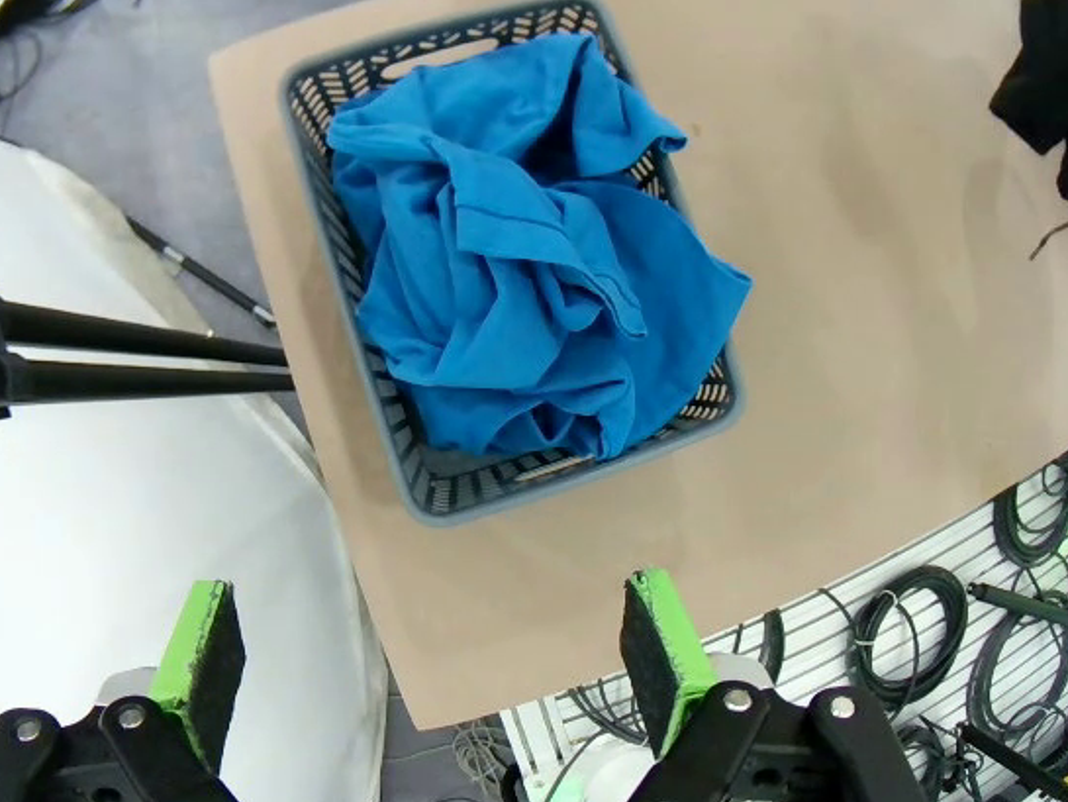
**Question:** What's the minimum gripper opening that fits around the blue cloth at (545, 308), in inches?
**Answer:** That'd be about 7.8 in.

